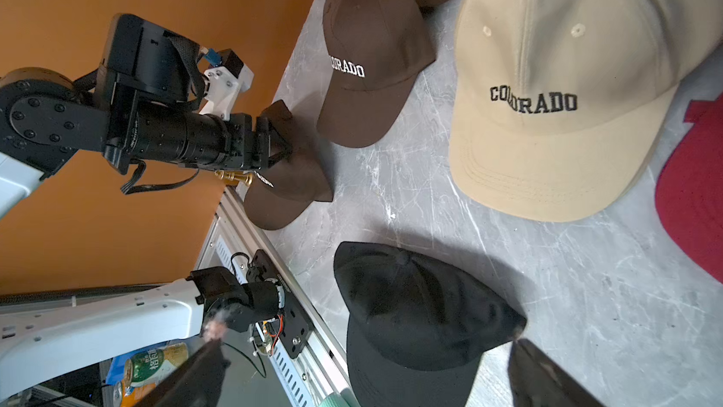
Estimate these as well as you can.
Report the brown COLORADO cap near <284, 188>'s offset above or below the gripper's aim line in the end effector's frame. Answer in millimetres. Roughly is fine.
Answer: down by 116 mm
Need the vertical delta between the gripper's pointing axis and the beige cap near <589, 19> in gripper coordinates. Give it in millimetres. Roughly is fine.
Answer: up by 98 mm
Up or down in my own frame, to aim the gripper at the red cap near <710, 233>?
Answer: down
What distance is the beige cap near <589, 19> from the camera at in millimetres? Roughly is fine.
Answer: 207 mm
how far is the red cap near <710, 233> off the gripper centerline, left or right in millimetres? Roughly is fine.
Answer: right by 236 mm
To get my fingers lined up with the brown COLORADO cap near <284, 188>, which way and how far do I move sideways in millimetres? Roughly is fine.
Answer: left by 133 mm
